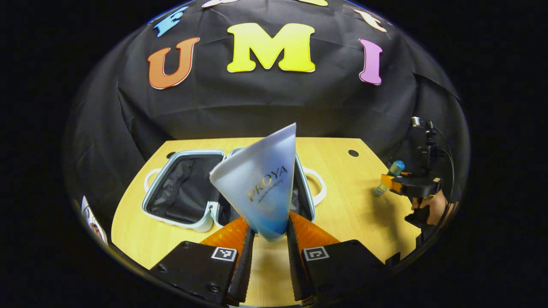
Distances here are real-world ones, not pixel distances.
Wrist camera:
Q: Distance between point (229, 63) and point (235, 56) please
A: ~0.044 m
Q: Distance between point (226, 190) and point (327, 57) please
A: ~0.610 m
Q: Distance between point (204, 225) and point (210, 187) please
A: ~0.127 m
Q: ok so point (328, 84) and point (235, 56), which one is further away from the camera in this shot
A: point (328, 84)
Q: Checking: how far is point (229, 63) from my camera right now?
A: ~0.391 m
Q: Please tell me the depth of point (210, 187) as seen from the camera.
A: ~0.331 m
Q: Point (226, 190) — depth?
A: ~0.062 m
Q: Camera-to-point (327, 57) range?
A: ~0.376 m
